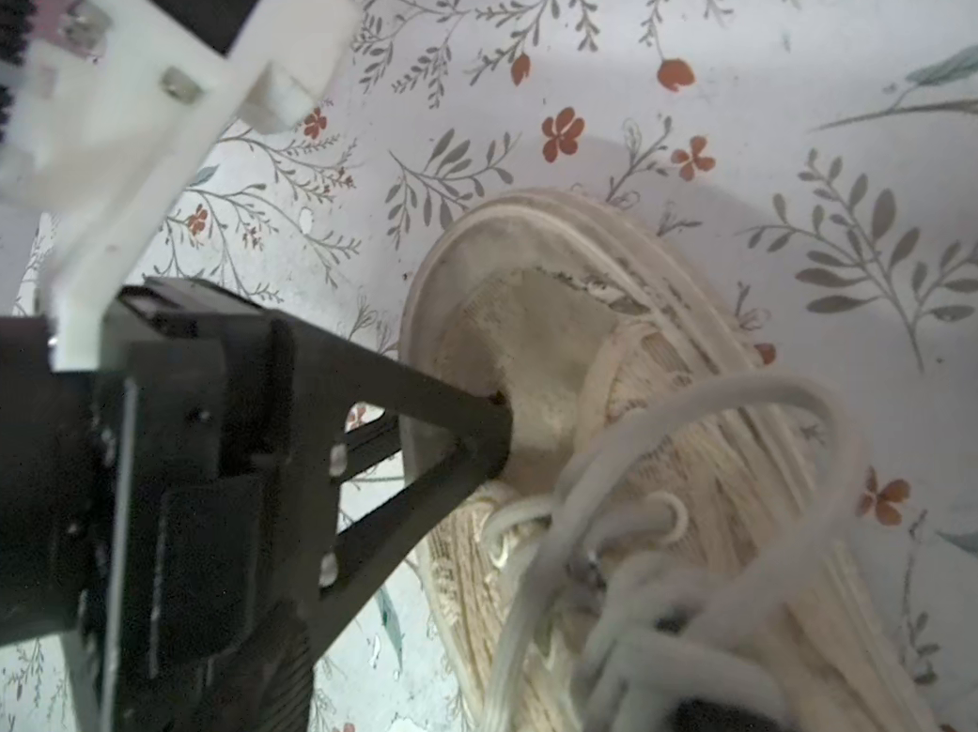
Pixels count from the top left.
(1) Which of the shoelace at (648, 664) or the beige shoe at (554, 312) would a wiper moving upward from the image's bottom border reach sooner?
Solution: the shoelace
(2) Which statement about distance from the camera is false: the beige shoe at (554, 312) is nearer or the shoelace at (648, 664) is nearer?
Solution: the beige shoe is nearer
(3) In image coordinates where y increases downward, which object has the smaller y value: the beige shoe at (554, 312) or the shoelace at (648, 664)?
Solution: the beige shoe
(4) Suppose someone pokes the shoelace at (648, 664) so it slides right in the picture; does it go toward the centre or away from the centre of the frame?
Solution: away from the centre
(5) Of the beige shoe at (554, 312) and the shoelace at (648, 664), is the beige shoe at (554, 312) the one that isn't nearer the camera?
Solution: yes
